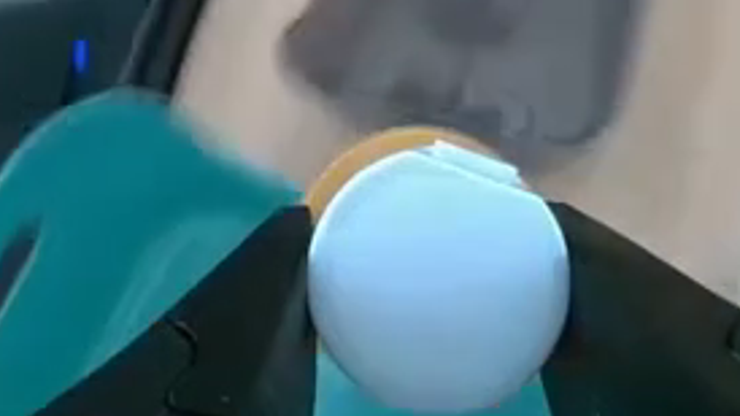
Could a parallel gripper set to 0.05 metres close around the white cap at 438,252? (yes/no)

yes

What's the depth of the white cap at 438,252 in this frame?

The depth is 0.086 metres.

